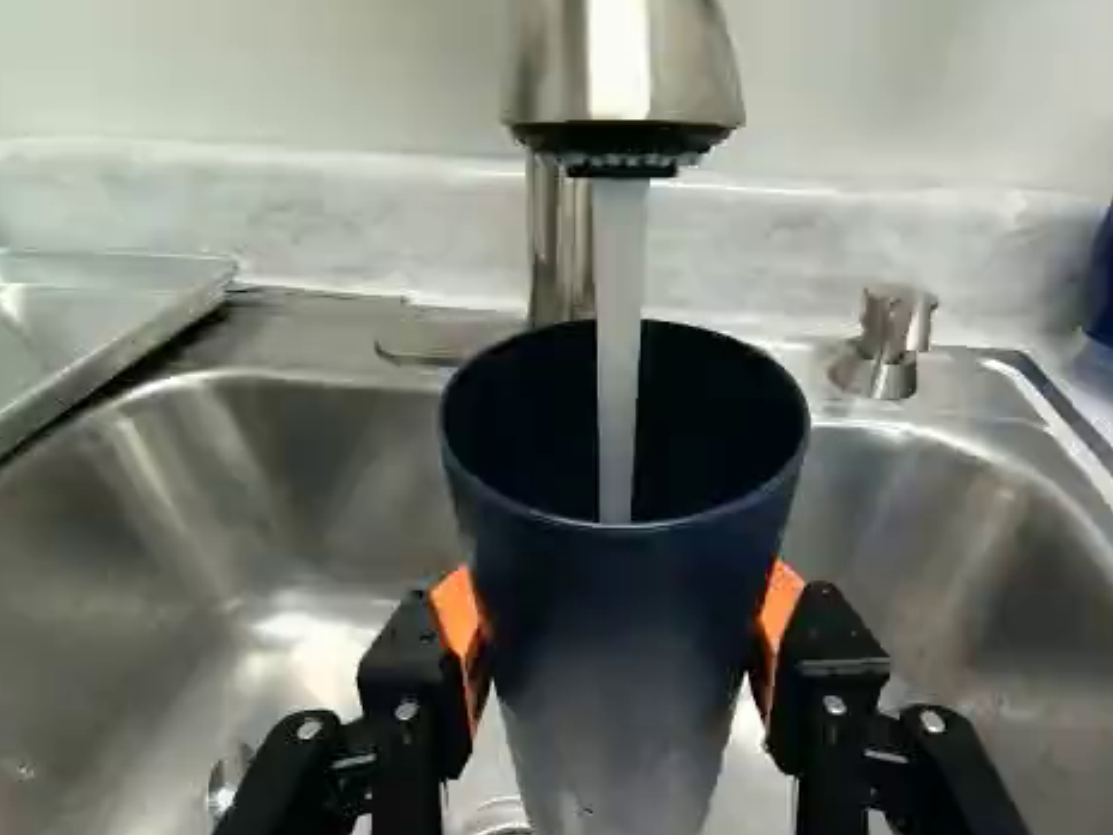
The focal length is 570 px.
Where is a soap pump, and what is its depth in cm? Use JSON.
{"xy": [881, 341], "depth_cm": 34.0}
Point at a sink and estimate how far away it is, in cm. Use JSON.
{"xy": [140, 656], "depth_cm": 34.5}
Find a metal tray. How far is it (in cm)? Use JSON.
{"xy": [20, 353], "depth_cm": 36.1}
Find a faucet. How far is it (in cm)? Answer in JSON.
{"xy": [622, 41], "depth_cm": 10.5}
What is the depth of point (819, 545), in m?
0.37
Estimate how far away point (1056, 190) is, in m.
0.39
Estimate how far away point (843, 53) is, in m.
0.35
